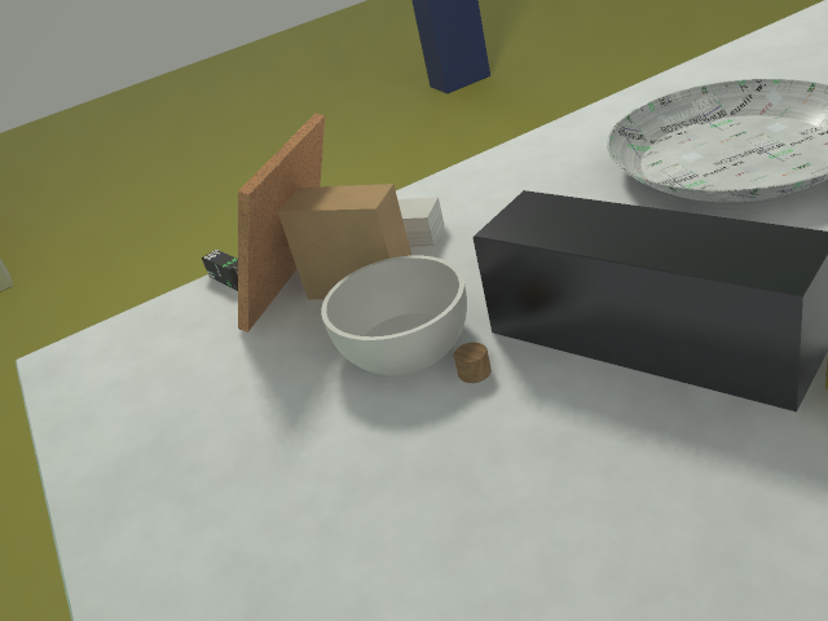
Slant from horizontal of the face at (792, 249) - 0°
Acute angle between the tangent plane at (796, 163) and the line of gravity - 90°
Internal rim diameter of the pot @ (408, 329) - 10.7 cm
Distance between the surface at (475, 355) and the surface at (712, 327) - 16.9 cm
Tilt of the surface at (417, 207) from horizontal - 0°
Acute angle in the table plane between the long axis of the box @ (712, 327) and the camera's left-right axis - 37°
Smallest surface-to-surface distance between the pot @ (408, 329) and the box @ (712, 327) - 1.4 cm
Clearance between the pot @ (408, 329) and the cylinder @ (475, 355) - 0.9 cm
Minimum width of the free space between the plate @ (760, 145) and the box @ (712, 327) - 13.3 cm
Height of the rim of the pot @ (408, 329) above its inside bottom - 4.6 cm
